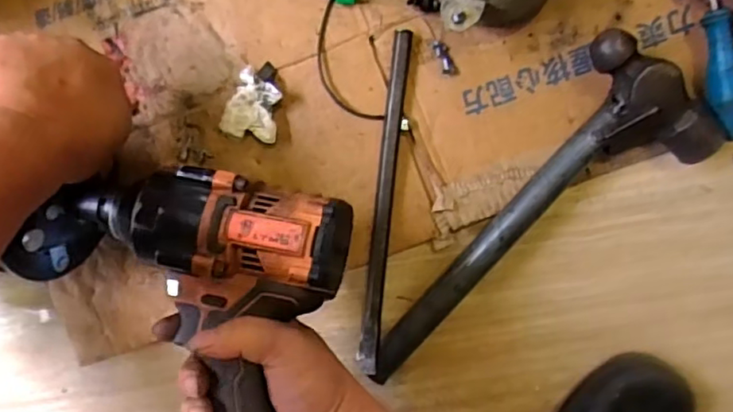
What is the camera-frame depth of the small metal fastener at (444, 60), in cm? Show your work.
Edge pixels: (436, 40), (452, 75)
Real span across the view ≈ 3.0 cm
Span in pixels = √((452 - 436)² + (75 - 40)²) = 38 px
Focal length ≈ 610 px
Distance = focal length × real span / span in pixels = 610 × 3.0 / 38 = 48.2 cm
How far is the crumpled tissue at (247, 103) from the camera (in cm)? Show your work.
Edge pixels: (267, 61), (267, 144)
Real span across the view ≈ 6.5 cm
Span in pixels = 144 - 61 = 83 px
Distance = focal length × real span / span in pixels = 610 × 6.5 / 83 = 47.8 cm
